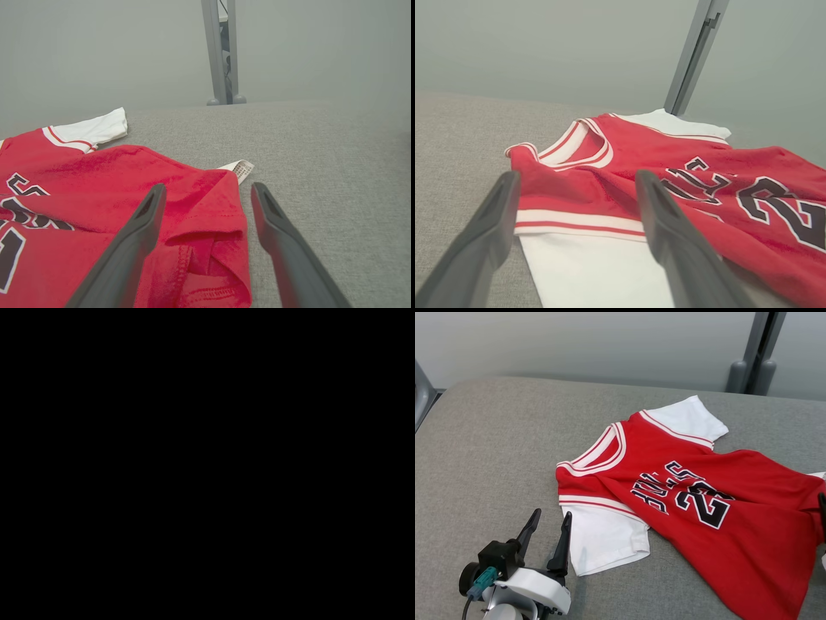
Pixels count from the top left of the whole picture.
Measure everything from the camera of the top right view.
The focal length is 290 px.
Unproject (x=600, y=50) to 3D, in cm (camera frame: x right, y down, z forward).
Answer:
(-4.5, -23.7, 65.8)

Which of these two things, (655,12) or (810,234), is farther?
(655,12)

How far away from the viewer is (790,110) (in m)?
0.872

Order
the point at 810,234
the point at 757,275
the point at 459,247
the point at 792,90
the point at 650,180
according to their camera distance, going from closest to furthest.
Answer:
the point at 459,247, the point at 650,180, the point at 757,275, the point at 810,234, the point at 792,90

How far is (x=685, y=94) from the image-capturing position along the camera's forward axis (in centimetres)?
79.3

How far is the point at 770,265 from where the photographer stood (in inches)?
8.40

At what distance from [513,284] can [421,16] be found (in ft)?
1.977

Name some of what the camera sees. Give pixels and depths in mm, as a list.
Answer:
- sleeve [588,280]: 192 mm

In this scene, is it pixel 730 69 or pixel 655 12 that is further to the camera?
pixel 730 69

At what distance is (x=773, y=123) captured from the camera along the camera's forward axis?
0.864 meters

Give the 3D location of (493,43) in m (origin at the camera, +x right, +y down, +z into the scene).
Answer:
(-0.273, -0.239, 0.591)

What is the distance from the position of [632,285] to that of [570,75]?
1.846 feet

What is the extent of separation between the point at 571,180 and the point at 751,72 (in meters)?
0.716

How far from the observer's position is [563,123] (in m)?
0.362

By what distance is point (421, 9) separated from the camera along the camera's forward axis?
0.518 metres

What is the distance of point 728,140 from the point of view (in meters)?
0.423

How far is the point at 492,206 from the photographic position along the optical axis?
0.082m

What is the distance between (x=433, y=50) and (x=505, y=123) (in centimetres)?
40.1
